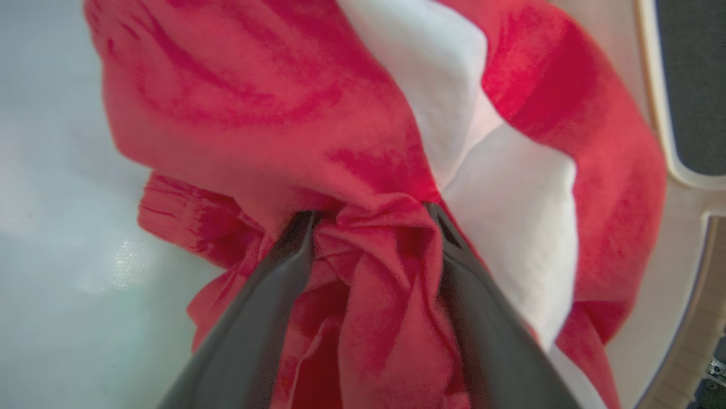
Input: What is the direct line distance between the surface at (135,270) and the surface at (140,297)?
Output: Just about 0.011 m.
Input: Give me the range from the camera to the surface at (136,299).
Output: The camera is 0.106 m from the surface at (136,299).
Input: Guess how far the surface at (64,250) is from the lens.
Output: Maybe 0.097 m.
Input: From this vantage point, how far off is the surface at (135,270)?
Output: 0.107 m.
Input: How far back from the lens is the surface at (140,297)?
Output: The surface at (140,297) sits about 0.107 m away.
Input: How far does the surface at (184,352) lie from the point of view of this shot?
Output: About 0.111 m.
